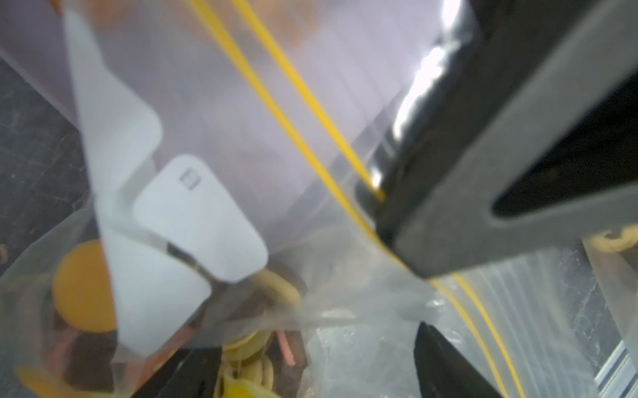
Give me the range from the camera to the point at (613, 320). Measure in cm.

23.5 centimetres

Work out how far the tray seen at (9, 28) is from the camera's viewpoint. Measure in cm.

11.6 centimetres

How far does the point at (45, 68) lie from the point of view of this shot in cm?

12.1 centimetres

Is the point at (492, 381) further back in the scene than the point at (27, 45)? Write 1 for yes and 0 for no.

1

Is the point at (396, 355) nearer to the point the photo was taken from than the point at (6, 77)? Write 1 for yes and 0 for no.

0

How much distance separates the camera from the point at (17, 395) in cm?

12.8 centimetres

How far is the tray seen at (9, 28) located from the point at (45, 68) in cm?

2.0 centimetres

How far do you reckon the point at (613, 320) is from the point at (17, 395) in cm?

42.1 centimetres

